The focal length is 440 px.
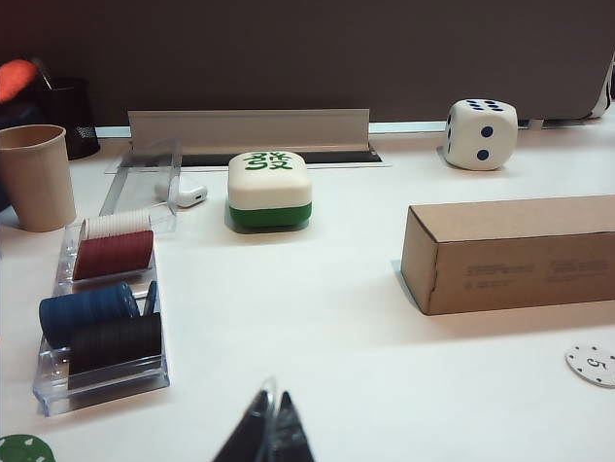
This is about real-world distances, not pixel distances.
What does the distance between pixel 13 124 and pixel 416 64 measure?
559mm

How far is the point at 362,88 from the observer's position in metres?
0.711

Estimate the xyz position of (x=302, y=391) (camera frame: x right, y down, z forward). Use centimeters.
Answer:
(-0.3, 10.4, 28.5)

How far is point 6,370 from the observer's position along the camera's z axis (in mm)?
301

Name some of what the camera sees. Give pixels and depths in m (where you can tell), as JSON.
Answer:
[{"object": "clear chip tray", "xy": [102, 319]}, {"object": "large die", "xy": [480, 132], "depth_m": 0.592}, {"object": "paper cup", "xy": [36, 175], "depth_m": 0.432}]

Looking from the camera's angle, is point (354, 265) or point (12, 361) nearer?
point (12, 361)

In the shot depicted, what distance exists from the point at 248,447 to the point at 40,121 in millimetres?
607

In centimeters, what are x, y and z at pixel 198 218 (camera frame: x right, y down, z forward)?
(-12.0, -1.4, 49.1)

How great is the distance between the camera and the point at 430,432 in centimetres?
26.0

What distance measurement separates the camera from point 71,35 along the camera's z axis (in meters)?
0.633

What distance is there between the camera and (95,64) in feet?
2.154

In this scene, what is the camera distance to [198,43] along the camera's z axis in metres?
0.653

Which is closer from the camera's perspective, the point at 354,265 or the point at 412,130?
the point at 354,265

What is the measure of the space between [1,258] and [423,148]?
571mm

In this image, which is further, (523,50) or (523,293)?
(523,50)

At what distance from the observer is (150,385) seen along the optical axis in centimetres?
28.6

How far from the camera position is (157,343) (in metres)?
0.277

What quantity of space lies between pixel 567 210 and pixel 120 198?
1.537 feet
